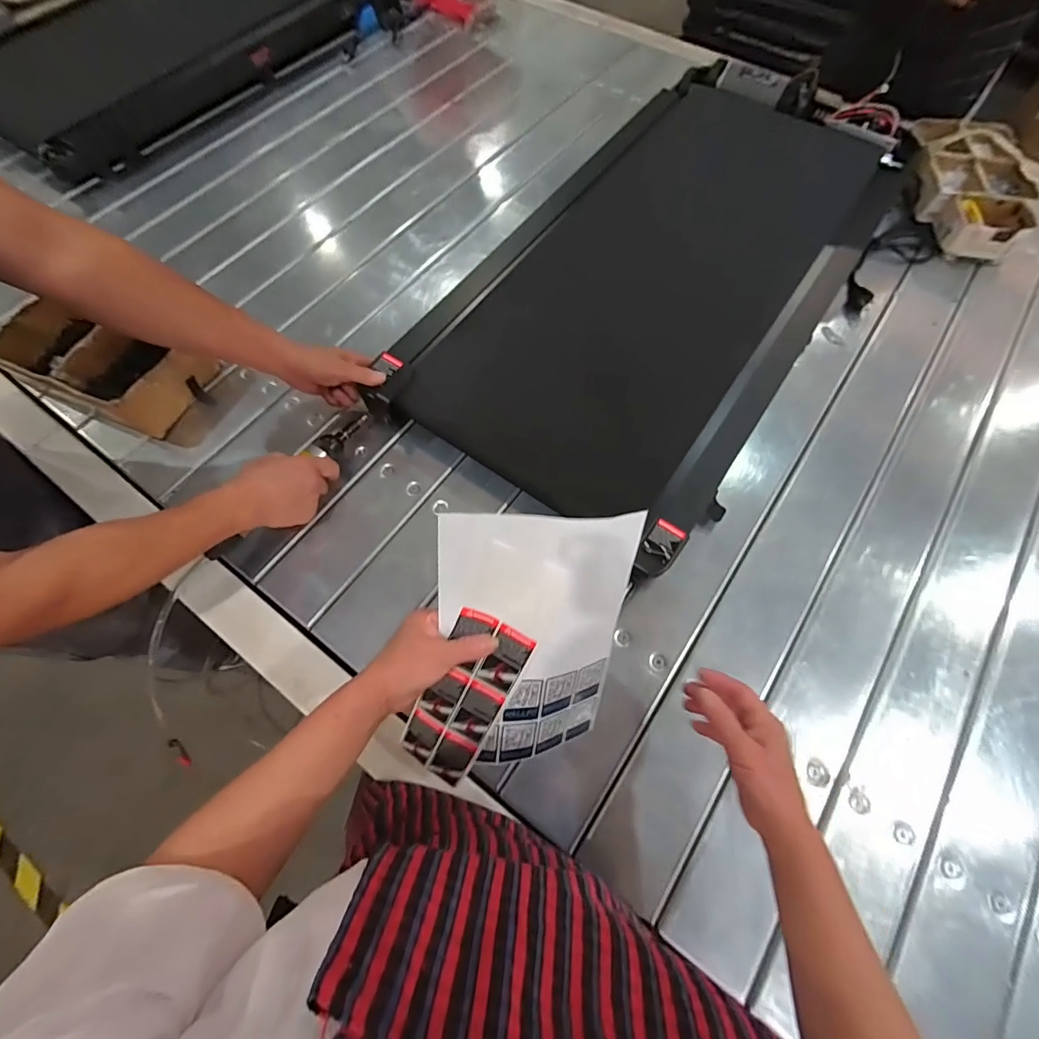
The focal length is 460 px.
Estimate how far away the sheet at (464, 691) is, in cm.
43.6
